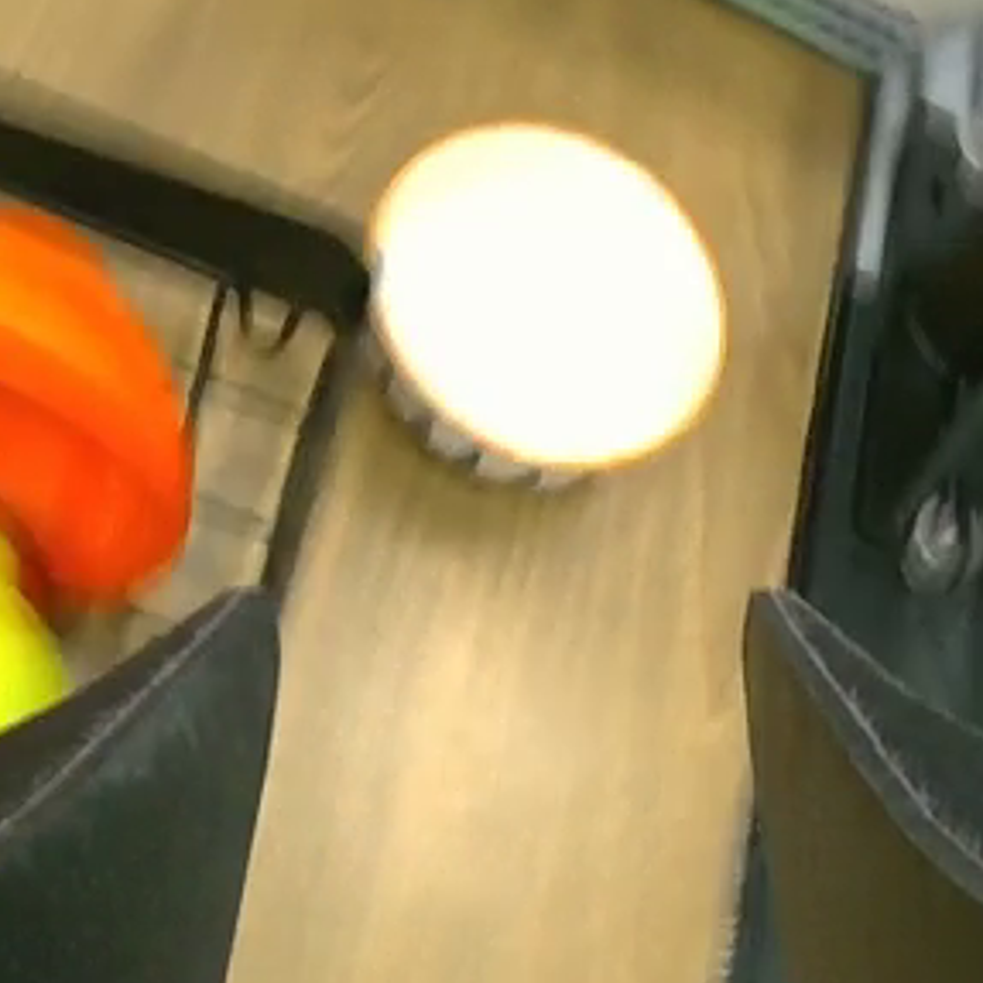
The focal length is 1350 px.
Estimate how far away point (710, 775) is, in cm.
40.9
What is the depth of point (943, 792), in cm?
8.9
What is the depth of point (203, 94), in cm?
43.7
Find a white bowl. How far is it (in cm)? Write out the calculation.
Position in the image: (549, 299)
Edge pixels: (503, 124), (586, 474)
Apparent span = sqrt((586 - 503)^2 + (474 - 124)^2) = 360 px
True span ≈ 11.0 cm
Depth = focal length * true span / apparent span = 1350 * 11.0 / 360 = 41.2 cm
